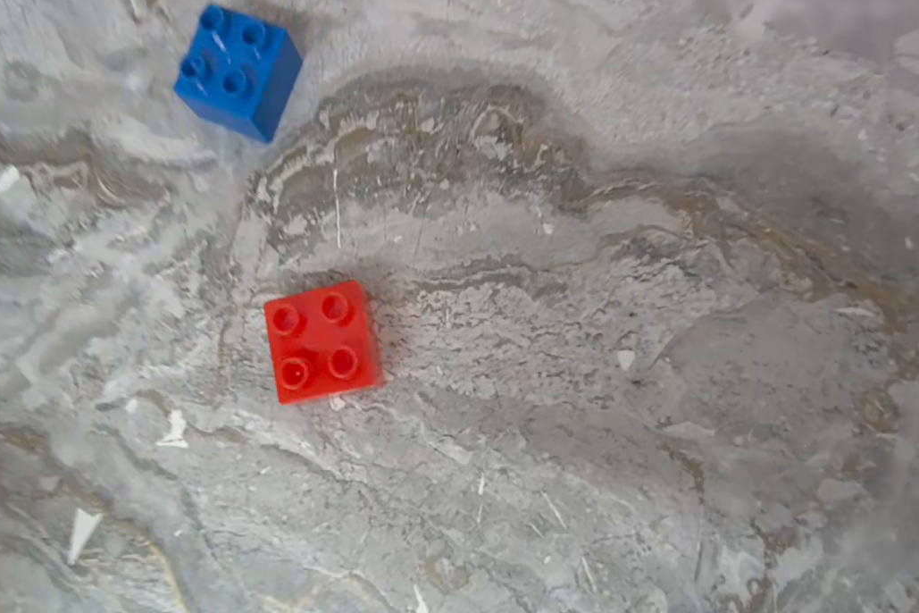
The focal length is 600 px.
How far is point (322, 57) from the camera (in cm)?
22.1
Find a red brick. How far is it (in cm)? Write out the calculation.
Location: (321, 341)
Edge pixels: (271, 352), (374, 332)
Span in the image = sqrt((374 - 271)^2 + (352 - 332)^2) = 105 px
Real span: about 3.4 cm
Distance from the camera = focal length * real span / span in the image = 600 * 3.4 / 105 = 19.4 cm
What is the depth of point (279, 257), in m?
0.218
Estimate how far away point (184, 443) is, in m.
0.218
